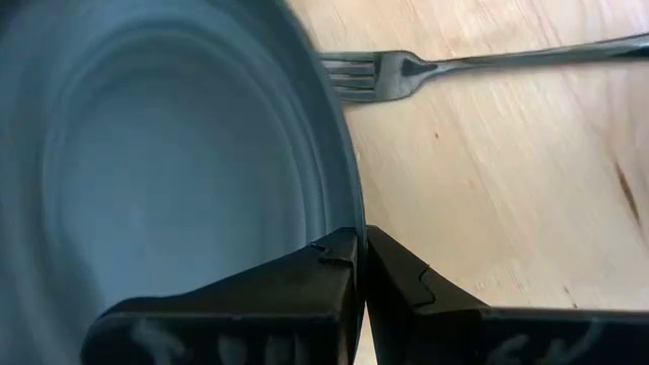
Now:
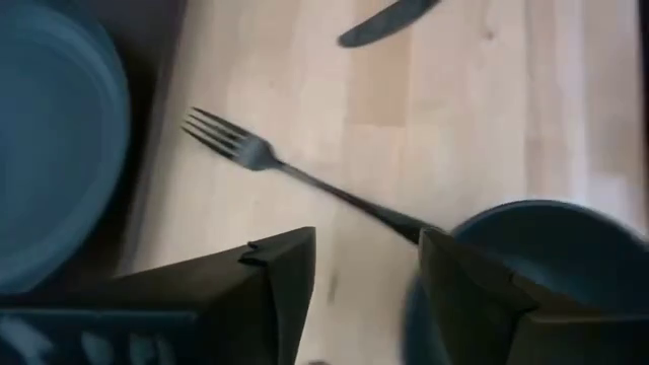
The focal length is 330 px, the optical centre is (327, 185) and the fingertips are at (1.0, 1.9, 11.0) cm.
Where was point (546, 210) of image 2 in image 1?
out of view
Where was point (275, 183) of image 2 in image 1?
[440, 97]
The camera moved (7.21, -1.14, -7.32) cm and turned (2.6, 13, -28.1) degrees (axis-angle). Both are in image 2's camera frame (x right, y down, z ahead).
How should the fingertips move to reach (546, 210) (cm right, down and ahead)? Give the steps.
Same point in image 1: out of view, so can't triangulate
Estimated depth ≈ 18.0 cm
Right of the camera ≈ 12.1 cm
Down from the camera ≈ 1.4 cm
Offset = (right, down, depth) − fingertips = (12.1, 1.4, 18.0) − (1.0, 1.9, 11.0) = (11.1, -0.5, 7.0) cm
If I closed now, would that point be between the fingertips? no
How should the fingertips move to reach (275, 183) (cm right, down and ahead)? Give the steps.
Same point in image 1: (440, 97)
Lens distortion: small
Without the rotation = (440, 97) rotated by (-2.6, -13, 28.1) degrees = (386, 159)
Disparity in x = 386 − 275 = 111 px
Pixels from centre = 386 − 327 = 59 px
Depth = (focal length × move right − pixels from centre × move ahead) ÷ disparity = (330 × 7.21 − 59 × (-7.32)) ÷ 111 = (2379.3 − (-431.88)) ÷ 111 = 2811.18 ÷ 111 = 25.3 cm
Right of the camera = (x − centre x) × depth ÷ focal length = (275 − 327) × 25.3 ÷ 330 = -4.0 cm
Down from the camera = (y − centre y) × depth ÷ focal length = (183 − 185) × 25.3 ÷ 330 = -0.2 cm
Offset = (right, down, depth) − fingertips = (-4.0, -0.2, 25.3) − (1.0, 1.9, 11.0) = (-5.0, -2.1, 14.3) cm
If I closed now, would that point be between the fingertips? no
